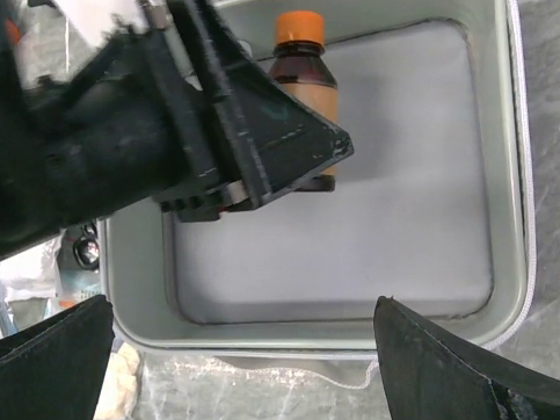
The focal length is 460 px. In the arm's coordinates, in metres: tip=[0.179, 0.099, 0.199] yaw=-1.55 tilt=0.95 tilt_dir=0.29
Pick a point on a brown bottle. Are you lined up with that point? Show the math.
Brown bottle: pixel (299, 69)
Spot straight below the gripper: (346, 281)
Offset right in the picture ~ -0.009 m
Offset up in the picture ~ 0.120 m
Picture right, in the arm's axes = (cos(yaw), sin(yaw)) = (cos(-1.55), sin(-1.55)) = (0.021, -1.000)
Picture up, in the arm's axes = (-sin(yaw), cos(yaw)) = (1.000, 0.021)
Move = offset right * picture right + offset up * picture up = -0.009 * (0.021, -1.000) + 0.120 * (1.000, 0.021) = (0.120, 0.012) m
Goal = tip + move = (0.179, 0.099) + (0.120, 0.012) = (0.299, 0.111) m
Distance to move = sqrt(0.120**2 + 0.012**2) = 0.121 m
Lined up (within 0.02 m)? 0.121 >= 0.02, so no
